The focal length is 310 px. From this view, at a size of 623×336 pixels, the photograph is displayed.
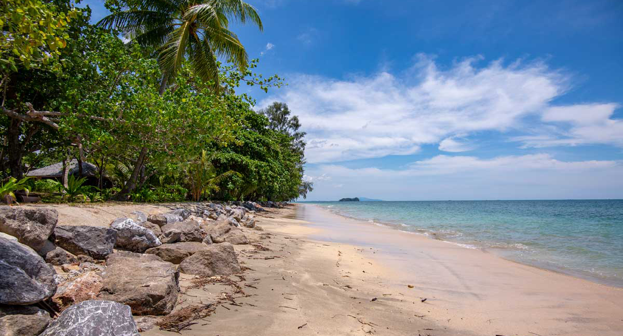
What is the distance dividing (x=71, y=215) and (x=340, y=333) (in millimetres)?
4524

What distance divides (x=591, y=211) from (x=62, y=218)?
50851mm

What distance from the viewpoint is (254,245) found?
6.59 meters

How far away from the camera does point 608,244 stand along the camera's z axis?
10336 mm

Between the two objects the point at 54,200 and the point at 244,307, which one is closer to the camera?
the point at 244,307

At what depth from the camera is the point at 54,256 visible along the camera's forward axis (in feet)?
11.2

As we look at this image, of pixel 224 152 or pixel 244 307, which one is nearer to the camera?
pixel 244 307

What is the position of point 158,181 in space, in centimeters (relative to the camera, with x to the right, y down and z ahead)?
(-773, 67, 1555)

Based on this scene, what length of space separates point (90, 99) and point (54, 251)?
20.2ft

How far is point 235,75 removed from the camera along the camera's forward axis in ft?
43.3

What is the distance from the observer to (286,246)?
285 inches

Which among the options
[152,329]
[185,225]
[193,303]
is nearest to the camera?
[152,329]

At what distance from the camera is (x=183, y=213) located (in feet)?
25.5

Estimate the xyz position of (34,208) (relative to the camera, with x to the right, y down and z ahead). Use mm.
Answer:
(-3075, 452, 3406)

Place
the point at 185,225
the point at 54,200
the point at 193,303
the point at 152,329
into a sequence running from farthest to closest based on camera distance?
the point at 54,200 > the point at 185,225 > the point at 193,303 > the point at 152,329

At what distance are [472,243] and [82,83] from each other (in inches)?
505

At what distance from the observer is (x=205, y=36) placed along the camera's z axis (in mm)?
12984

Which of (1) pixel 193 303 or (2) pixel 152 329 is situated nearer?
(2) pixel 152 329

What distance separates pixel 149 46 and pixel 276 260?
31.6 feet

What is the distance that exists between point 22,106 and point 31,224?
771 cm

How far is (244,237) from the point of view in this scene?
6.61m

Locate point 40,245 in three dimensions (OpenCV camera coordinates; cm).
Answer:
(-291, 83, 330)

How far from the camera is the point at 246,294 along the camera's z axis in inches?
139
